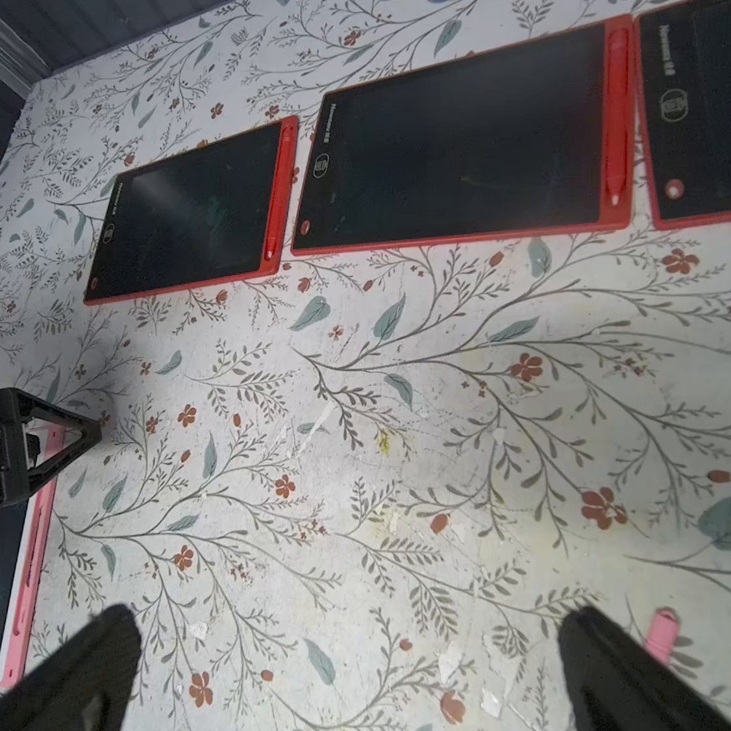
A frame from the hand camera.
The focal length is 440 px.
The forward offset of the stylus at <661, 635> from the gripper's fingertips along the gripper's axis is 2.4 in.
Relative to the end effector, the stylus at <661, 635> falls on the right.
